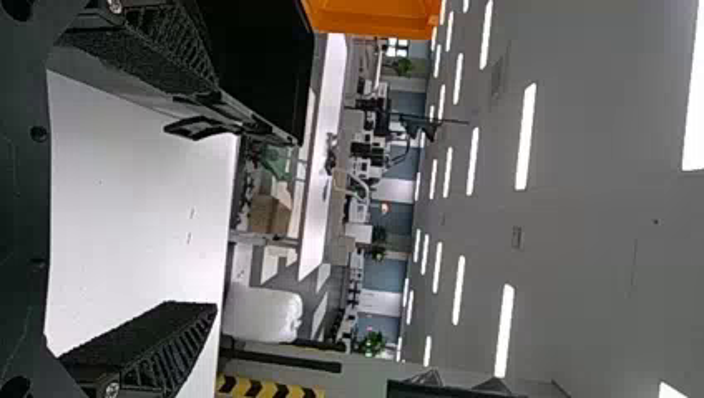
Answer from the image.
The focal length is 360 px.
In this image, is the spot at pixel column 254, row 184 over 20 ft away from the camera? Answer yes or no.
No.
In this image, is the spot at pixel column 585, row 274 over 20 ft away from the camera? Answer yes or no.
No.
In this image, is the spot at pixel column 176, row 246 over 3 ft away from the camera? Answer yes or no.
No.
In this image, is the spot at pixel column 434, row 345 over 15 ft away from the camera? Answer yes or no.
Yes.
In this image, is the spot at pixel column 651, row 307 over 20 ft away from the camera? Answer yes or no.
No.
